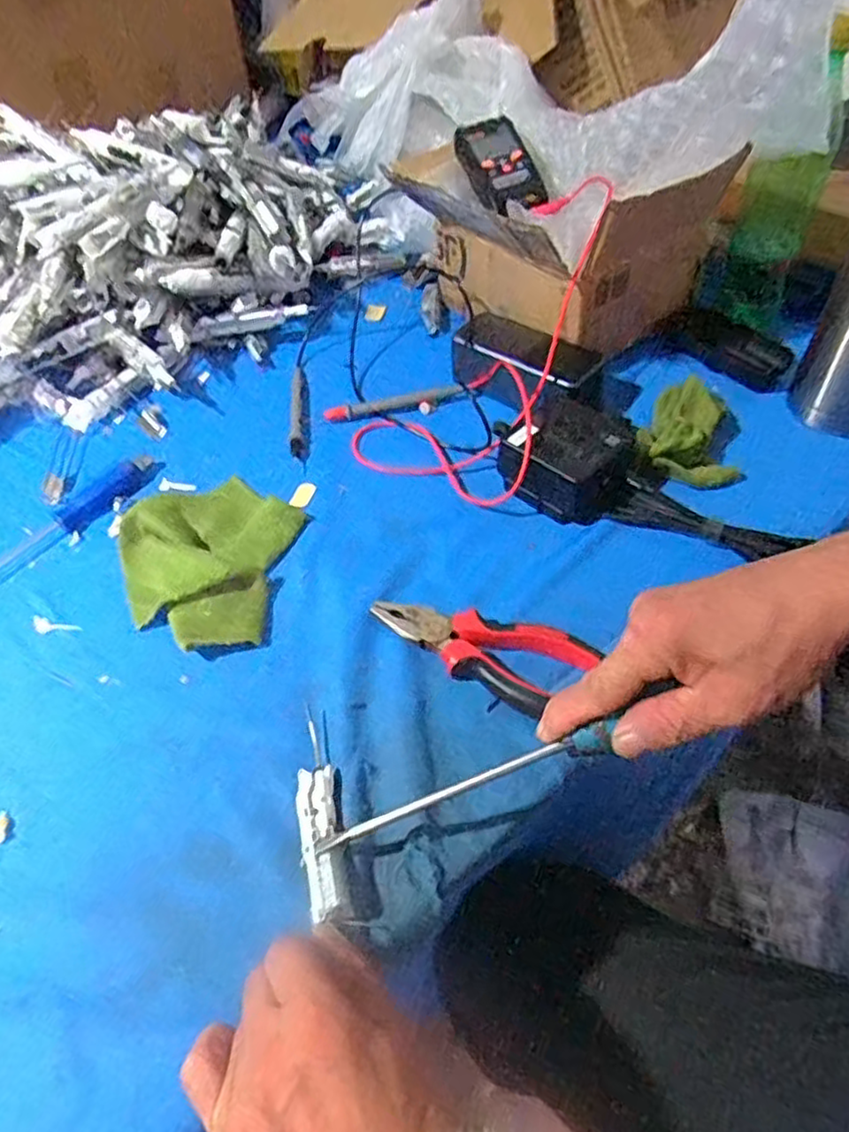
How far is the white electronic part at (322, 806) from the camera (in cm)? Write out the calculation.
Opposite edges: (308, 712), (331, 923)
True size ~ 11.7 cm
Size in pixels = sqrt((331 - 308)**2 + (923 - 712)**2) = 212 px
Focal length ~ 690 px
Distance = focal length * true size / size in pixels = 690 * 11.7 / 212 = 38.1 cm
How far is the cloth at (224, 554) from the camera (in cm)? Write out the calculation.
Opposite edges: (119, 522), (307, 522)
True size ~ 13.9 cm
Size in pixels = 307 - 119 = 188 px
Distance = focal length * true size / size in pixels = 690 * 13.9 / 188 = 51.0 cm
